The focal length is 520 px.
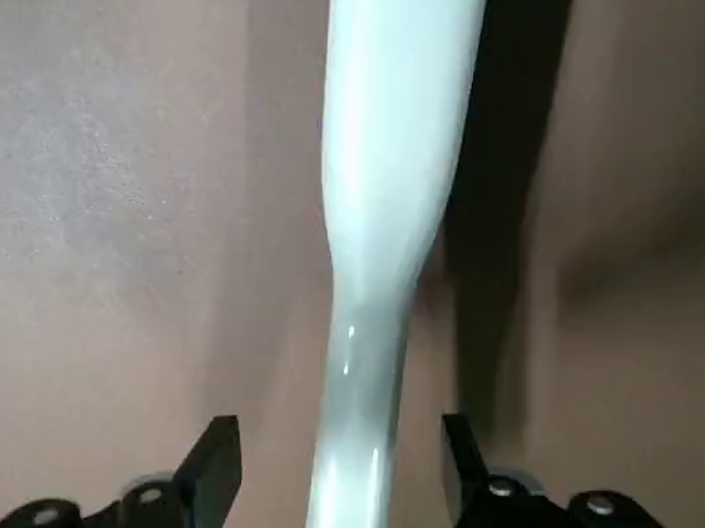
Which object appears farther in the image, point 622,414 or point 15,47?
point 622,414

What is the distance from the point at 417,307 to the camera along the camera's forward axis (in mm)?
212

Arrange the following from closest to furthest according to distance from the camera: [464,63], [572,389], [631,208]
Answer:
[464,63] → [631,208] → [572,389]

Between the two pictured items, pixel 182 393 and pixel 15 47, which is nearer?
pixel 15 47

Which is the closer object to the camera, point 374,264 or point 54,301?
point 374,264

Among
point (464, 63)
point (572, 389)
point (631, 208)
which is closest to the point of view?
point (464, 63)

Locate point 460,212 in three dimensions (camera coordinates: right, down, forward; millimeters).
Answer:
(41, -20, 197)

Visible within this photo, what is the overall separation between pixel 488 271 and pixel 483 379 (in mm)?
49

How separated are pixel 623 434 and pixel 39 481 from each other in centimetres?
27.4

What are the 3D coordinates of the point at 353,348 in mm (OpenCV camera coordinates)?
(0, 22, 139)

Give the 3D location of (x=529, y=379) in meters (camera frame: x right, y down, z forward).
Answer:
(0.075, 0.049, 0.219)

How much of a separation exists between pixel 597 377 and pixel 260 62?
0.602ft

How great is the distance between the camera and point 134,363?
232 mm

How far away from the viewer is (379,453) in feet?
0.459

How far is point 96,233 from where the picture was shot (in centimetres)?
21.4

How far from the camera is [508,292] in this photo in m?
0.206

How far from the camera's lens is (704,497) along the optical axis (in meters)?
0.231

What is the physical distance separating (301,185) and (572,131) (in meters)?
0.101

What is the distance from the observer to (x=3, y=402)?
0.246m

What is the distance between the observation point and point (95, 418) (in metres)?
0.244

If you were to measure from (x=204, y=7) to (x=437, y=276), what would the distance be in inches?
5.13

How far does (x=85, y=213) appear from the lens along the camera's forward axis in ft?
0.692
